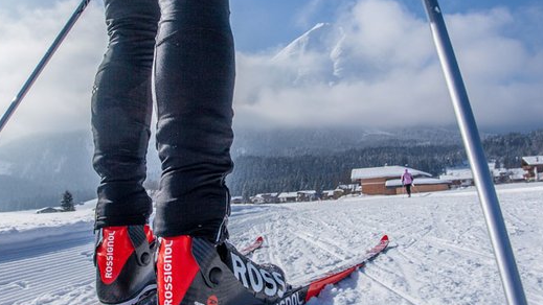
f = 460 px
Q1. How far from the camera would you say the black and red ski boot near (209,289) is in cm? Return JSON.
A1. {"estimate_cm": 76.7}

